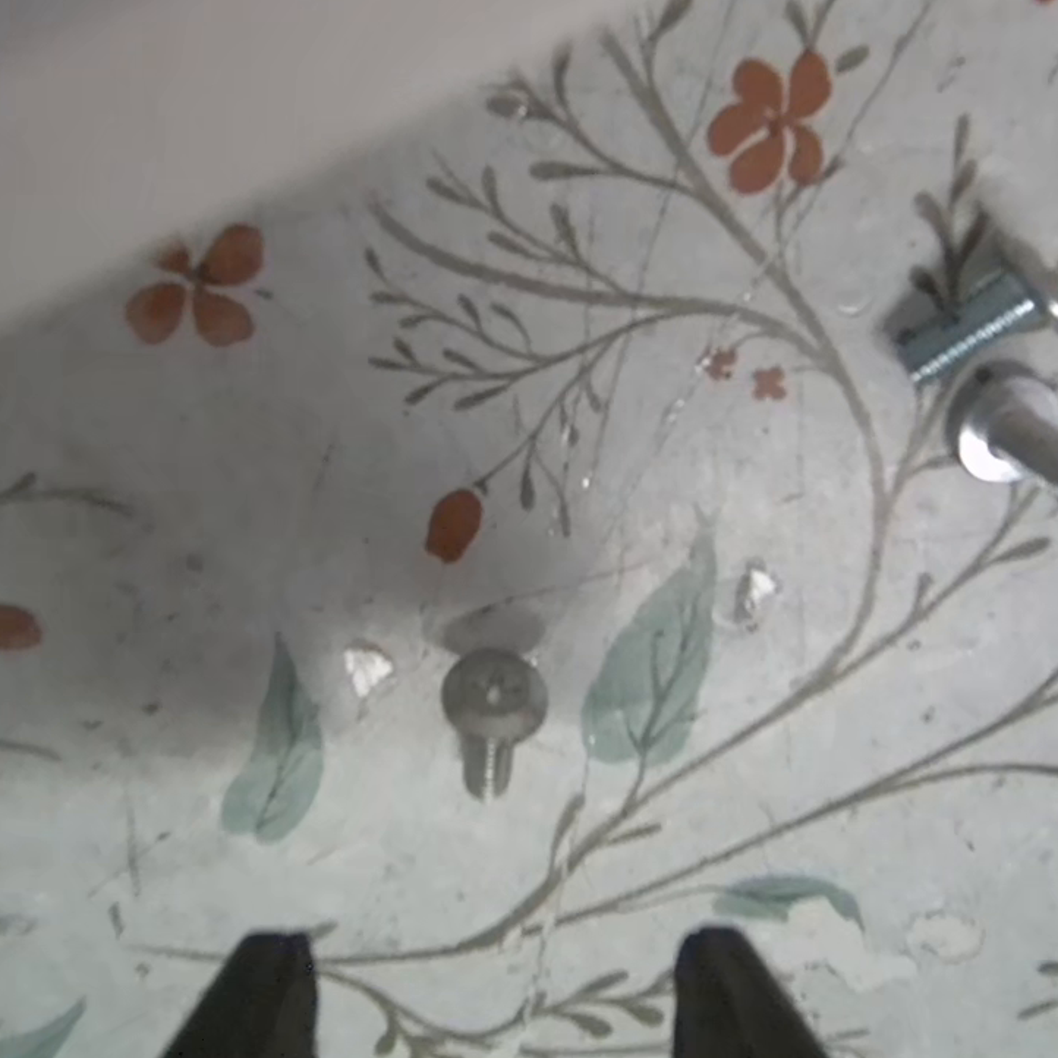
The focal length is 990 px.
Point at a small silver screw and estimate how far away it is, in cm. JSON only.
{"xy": [1004, 306], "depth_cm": 10.4}
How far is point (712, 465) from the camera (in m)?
0.107
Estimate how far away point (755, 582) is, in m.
0.113
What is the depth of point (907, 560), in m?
0.114
